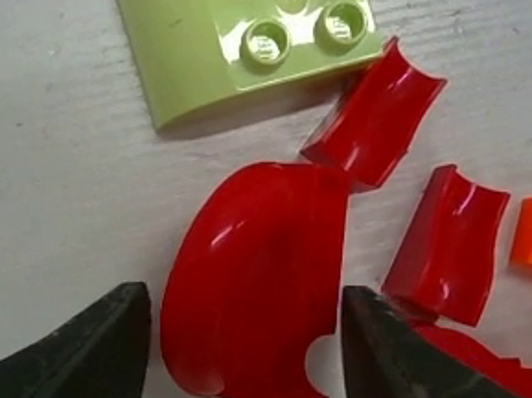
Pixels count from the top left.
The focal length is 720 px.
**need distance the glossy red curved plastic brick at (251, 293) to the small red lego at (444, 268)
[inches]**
around 1.7 inches

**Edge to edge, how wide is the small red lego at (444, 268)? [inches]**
around 0.8 inches

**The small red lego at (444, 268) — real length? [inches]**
around 1.2 inches

